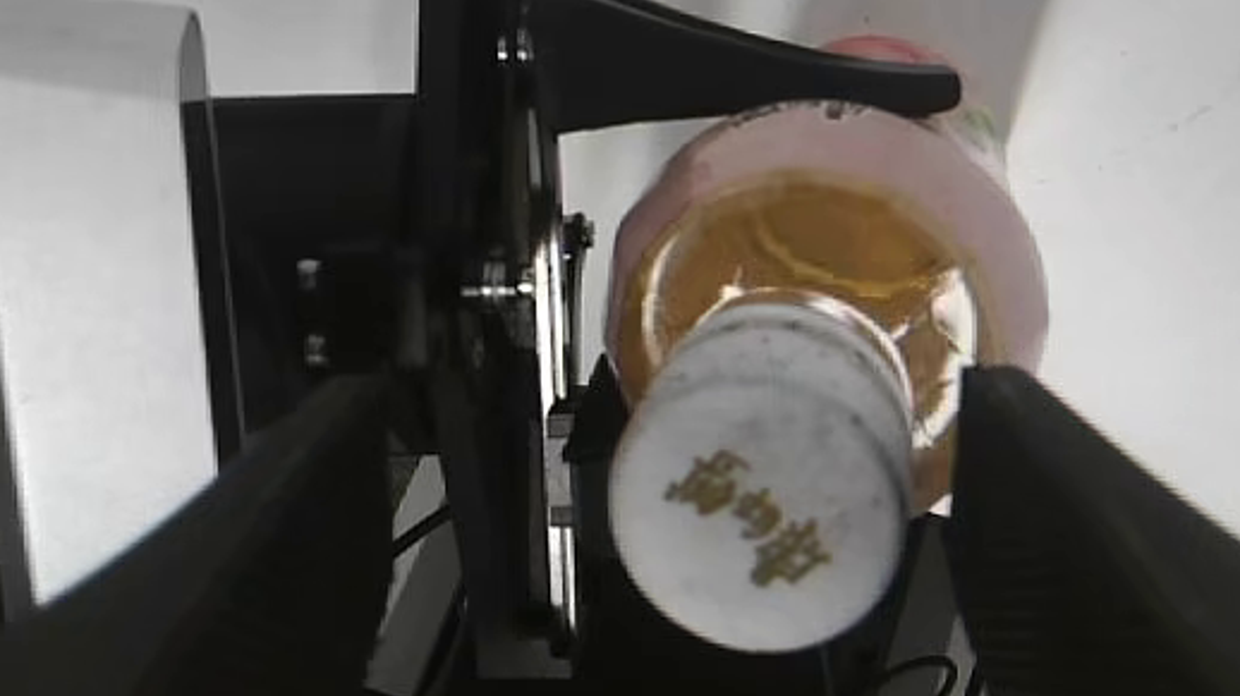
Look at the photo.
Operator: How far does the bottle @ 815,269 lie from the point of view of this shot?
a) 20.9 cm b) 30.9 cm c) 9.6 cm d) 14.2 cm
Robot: d
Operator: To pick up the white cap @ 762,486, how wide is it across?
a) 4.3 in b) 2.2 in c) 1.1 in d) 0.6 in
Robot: c
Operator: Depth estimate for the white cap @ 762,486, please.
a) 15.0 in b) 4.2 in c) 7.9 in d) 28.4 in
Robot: b
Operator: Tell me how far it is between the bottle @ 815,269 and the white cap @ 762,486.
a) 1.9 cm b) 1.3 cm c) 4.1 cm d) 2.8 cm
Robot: c
